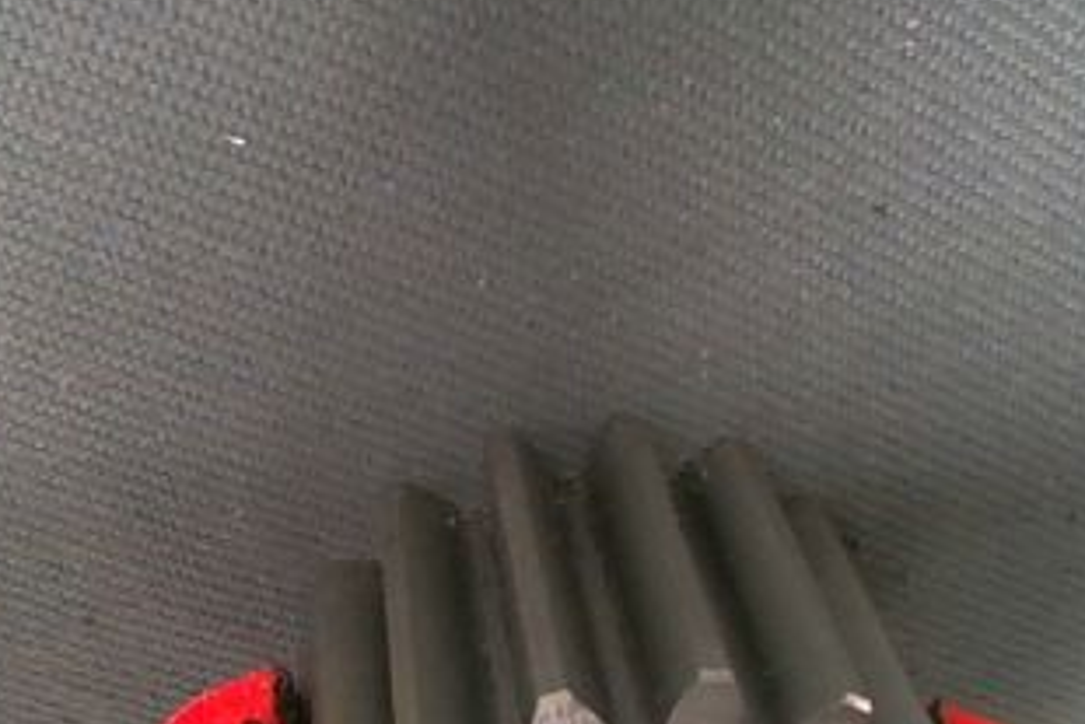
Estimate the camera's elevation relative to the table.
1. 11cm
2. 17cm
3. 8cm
3
